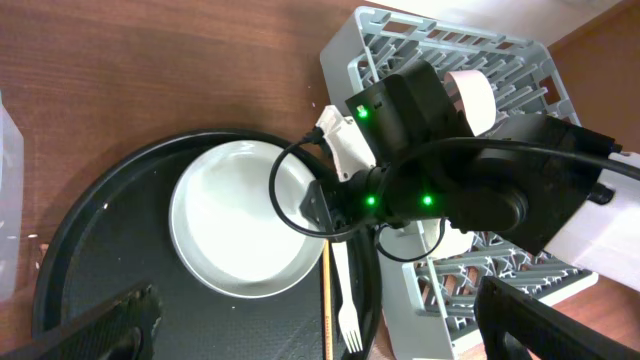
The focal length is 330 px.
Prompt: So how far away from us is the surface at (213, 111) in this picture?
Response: 42.5 cm, roughly.

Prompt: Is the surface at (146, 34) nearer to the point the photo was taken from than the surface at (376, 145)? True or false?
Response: False.

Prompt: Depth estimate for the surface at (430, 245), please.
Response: It's 39.6 cm away.

